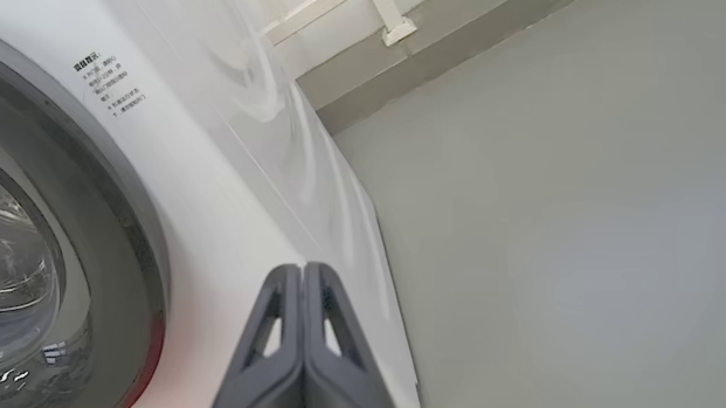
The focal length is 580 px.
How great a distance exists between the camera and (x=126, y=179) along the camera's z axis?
40.8cm

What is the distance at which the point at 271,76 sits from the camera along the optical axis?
0.721m

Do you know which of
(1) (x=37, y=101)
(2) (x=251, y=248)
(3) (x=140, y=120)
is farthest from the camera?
(2) (x=251, y=248)

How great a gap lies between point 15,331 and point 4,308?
2.7cm

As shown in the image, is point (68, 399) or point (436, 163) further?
point (436, 163)

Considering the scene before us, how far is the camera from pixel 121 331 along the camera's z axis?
468mm

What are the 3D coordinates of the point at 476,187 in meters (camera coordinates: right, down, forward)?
(0.169, -0.025, 0.925)

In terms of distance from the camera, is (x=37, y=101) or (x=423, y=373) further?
(x=423, y=373)

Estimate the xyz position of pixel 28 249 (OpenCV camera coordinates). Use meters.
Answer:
(-0.312, 0.041, 0.495)

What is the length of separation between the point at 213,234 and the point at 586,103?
0.696m

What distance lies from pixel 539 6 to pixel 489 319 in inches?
30.20

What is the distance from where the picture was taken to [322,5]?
4.198ft

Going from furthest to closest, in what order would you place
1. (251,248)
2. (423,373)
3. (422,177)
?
(422,177) → (423,373) → (251,248)

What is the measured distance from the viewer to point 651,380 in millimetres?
564

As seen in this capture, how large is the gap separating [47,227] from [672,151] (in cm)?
73.3

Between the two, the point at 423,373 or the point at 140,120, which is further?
the point at 423,373

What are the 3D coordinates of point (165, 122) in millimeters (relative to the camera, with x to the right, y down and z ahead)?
(-148, -62, 414)

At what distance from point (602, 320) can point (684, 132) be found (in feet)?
1.018

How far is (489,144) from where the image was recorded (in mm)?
1001

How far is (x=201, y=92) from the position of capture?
1.507ft

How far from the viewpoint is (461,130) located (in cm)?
108.3

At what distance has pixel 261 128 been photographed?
0.562 m

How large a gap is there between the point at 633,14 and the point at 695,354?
2.361ft
